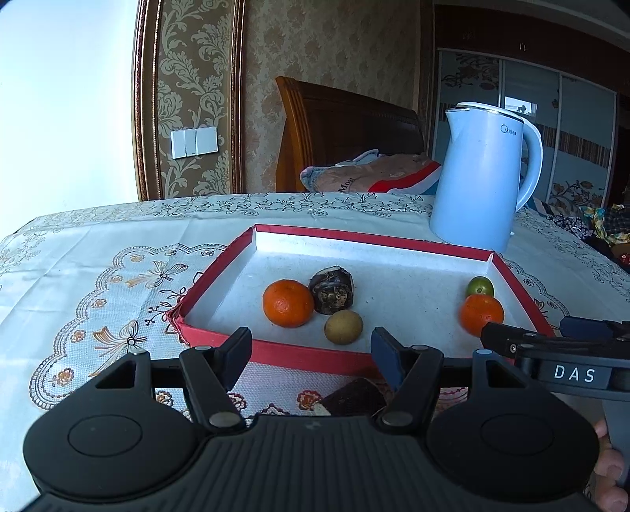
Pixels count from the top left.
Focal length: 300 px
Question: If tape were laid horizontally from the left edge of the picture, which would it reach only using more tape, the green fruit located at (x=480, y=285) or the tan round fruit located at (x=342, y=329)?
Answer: the green fruit

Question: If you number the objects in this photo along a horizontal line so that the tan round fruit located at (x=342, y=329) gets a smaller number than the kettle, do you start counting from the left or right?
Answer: left

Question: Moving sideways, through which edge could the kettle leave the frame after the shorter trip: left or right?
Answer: right

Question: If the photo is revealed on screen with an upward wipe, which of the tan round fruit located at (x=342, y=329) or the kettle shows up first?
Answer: the tan round fruit

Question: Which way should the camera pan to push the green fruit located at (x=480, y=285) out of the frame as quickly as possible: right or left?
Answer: left

